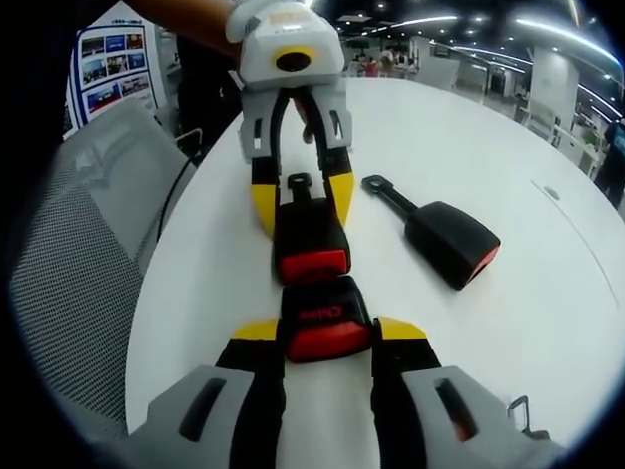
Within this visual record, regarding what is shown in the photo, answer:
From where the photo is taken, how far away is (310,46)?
0.096 m

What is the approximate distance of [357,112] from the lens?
463 mm

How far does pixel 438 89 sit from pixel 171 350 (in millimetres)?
1563

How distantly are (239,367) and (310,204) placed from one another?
0.458ft

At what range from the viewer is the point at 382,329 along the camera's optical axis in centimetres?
9.1

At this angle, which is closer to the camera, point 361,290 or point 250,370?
point 250,370

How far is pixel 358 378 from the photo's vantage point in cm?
10.1

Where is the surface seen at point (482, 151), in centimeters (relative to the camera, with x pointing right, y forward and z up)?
(33.1, 28.7, 16.0)

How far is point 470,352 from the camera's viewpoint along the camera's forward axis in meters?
0.093

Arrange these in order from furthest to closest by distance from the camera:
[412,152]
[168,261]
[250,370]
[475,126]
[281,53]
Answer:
[475,126]
[412,152]
[168,261]
[281,53]
[250,370]

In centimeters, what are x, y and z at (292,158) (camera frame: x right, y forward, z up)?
(-3.1, 29.8, 11.2)

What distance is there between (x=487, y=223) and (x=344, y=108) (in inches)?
7.38

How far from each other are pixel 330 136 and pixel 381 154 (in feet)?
0.472

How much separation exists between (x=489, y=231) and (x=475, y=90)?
566.6 cm

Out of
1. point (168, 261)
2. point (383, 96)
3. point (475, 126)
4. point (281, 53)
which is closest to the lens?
point (281, 53)

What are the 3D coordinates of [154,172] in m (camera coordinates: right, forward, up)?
(-0.252, 0.254, 0.095)

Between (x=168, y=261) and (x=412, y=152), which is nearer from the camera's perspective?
(x=168, y=261)

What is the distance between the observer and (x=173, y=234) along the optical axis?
0.695ft

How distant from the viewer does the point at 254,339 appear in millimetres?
84

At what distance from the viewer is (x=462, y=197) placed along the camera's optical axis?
0.651 ft

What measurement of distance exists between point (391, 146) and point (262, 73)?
0.250 m

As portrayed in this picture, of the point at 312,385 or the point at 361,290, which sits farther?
the point at 361,290

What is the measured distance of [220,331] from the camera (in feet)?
0.427
